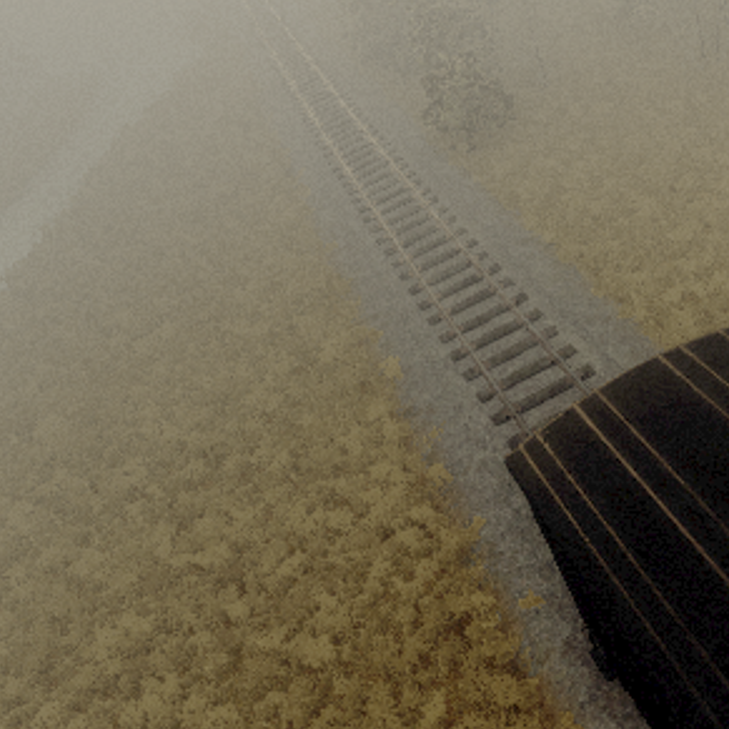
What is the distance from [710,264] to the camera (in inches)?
742

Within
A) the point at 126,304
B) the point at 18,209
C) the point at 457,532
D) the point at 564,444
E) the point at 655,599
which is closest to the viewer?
the point at 655,599

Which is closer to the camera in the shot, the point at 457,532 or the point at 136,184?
the point at 457,532

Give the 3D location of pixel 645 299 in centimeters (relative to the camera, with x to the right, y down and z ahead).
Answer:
(683, -160, 1875)

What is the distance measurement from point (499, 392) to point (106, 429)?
42.9ft

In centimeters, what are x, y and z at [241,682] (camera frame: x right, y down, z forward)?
(-226, 613, 1567)

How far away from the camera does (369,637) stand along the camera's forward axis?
15.0 meters

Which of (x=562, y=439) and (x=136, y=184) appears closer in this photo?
(x=562, y=439)

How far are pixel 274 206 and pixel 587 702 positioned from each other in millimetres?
25601

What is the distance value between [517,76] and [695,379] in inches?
1166

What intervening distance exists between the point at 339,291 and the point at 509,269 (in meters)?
5.68

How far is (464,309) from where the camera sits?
69.7ft

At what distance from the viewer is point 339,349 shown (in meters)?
22.6

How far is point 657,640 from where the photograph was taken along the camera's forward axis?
6296 mm

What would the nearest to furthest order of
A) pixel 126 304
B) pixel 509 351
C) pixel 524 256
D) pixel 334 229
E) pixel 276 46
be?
pixel 509 351 → pixel 524 256 → pixel 334 229 → pixel 126 304 → pixel 276 46

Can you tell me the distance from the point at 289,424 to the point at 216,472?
2142mm

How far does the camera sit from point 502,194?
25576 millimetres

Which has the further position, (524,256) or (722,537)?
(524,256)

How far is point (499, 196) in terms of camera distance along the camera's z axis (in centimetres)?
2560

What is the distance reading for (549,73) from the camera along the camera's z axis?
31959 millimetres

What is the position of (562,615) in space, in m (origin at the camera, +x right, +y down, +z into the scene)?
(3.31, 4.20, 12.76)
